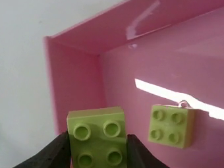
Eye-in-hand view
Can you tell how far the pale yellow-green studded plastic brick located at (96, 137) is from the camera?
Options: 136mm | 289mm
136mm
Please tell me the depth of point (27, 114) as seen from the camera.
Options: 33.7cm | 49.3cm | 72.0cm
33.7cm
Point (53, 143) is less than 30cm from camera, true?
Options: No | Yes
Yes
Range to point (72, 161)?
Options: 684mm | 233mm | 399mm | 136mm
136mm
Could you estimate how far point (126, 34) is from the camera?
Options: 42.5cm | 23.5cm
23.5cm
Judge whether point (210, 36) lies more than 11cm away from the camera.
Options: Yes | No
Yes
